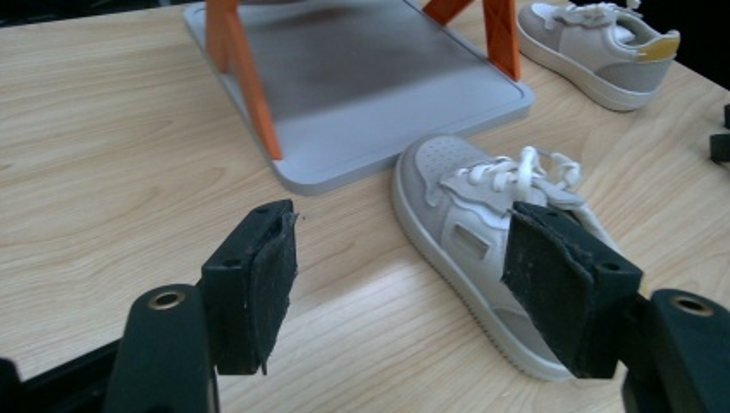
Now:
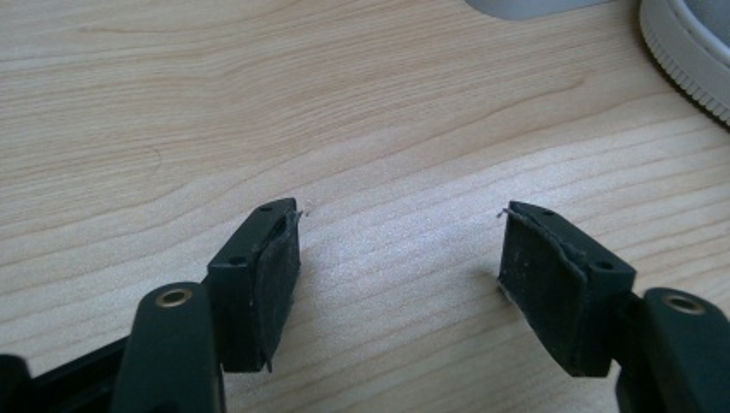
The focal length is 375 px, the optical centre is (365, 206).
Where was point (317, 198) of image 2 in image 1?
hidden
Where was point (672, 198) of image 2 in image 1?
[396, 328]
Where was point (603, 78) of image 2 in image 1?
[367, 238]
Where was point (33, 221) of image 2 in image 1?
out of view
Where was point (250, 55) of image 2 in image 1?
[112, 255]
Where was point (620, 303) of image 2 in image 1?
on the gripper
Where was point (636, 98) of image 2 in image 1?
[385, 253]
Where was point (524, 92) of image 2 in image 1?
[312, 258]
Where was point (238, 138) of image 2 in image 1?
[103, 331]
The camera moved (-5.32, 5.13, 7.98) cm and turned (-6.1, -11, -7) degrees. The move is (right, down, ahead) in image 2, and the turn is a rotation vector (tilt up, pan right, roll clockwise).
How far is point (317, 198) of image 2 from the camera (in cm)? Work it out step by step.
Same point in image 1: hidden, so can't triangulate
Depth by eye ~ 12.1 cm
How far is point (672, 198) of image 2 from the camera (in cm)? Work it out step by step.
Same point in image 1: (396, 328)
Lens distortion: small
Without the rotation = (396, 328) rotated by (6.1, 11, 7) degrees = (455, 295)
Disparity in x = 455 - 672 = -217 px
Pixels from centre = 455 - 365 = 90 px
Depth = (focal length * move right - pixels from centre * move ahead) / disparity = (375 * (-5.32) - 90 * 7.98) / (-217) = (-1995 - 718.2) / (-217) = -2713.2 / (-217) = 12.5 cm
